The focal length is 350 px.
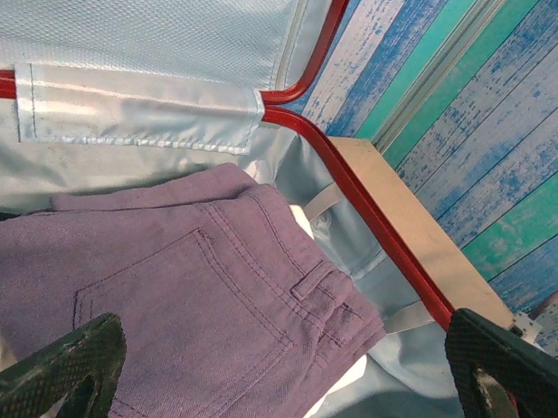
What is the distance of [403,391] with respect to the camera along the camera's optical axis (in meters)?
0.36

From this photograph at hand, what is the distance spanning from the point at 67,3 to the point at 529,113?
2.364 ft

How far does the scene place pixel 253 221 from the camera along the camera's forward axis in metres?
0.34

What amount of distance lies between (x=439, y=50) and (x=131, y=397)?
0.80m

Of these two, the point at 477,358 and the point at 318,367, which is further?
the point at 318,367

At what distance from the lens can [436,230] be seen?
27.39 inches

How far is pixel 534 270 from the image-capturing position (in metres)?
0.64

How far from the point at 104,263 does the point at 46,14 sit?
0.735 feet

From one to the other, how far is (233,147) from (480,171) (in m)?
0.53

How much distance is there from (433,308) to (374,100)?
0.54m

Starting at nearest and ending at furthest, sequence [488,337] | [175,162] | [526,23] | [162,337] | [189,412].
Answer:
1. [488,337]
2. [189,412]
3. [162,337]
4. [175,162]
5. [526,23]

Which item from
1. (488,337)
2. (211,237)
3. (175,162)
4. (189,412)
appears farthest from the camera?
(175,162)

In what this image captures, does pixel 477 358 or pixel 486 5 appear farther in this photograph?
pixel 486 5

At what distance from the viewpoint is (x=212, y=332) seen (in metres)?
0.26

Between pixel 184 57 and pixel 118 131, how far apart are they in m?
0.11

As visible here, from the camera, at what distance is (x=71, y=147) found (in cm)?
35.7

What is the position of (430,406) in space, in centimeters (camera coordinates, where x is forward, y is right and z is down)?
(35.0, 15.1, 19.8)

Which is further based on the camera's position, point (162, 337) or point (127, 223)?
point (127, 223)

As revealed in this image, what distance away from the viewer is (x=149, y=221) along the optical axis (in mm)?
292

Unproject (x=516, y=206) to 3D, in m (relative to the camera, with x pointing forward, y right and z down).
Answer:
(0.656, 0.450, -0.004)

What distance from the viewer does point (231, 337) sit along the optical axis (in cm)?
26.3

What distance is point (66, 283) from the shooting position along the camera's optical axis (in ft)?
0.77

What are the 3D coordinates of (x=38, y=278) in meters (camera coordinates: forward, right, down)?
(0.228, -0.155, 0.045)
